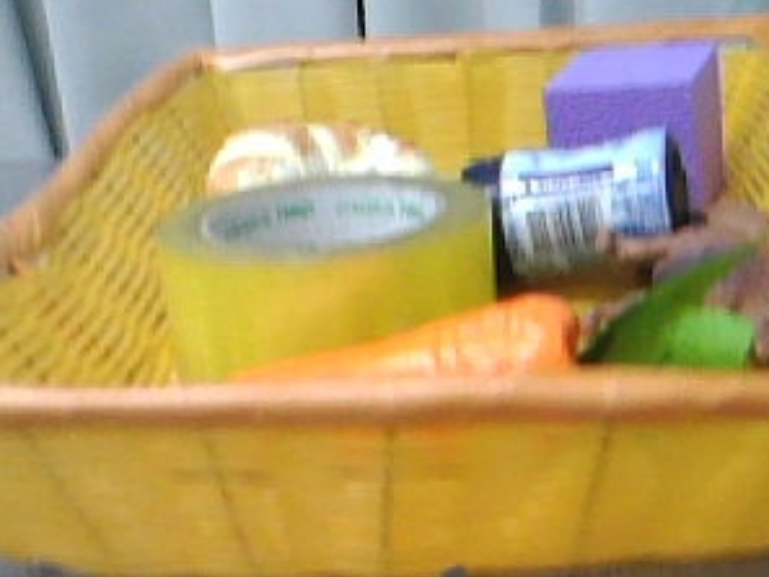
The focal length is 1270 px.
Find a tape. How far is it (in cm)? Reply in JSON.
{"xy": [324, 272], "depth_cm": 37.1}
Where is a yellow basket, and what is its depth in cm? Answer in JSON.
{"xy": [441, 490], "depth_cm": 28.0}
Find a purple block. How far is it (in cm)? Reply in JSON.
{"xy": [635, 99], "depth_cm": 49.8}
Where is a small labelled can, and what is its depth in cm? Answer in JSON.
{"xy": [583, 205], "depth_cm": 45.1}
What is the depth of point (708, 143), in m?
0.521
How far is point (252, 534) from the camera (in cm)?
29.3
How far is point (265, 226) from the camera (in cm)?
45.1
